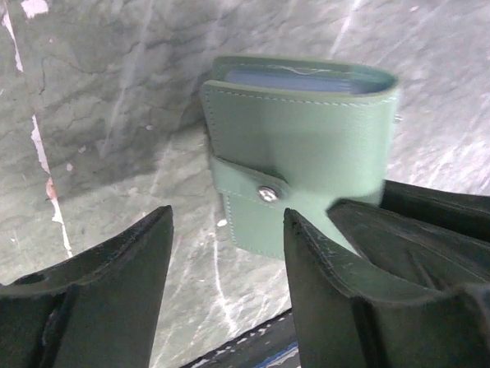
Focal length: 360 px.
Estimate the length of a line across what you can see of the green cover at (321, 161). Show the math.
Actual span ≈ 7.7 cm
Edge pixels: (212, 153), (385, 166)
Span in the image = √((385 - 212)² + (166 - 153)²) = 173 px
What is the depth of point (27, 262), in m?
0.16
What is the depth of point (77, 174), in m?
0.15
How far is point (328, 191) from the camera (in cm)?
15.4
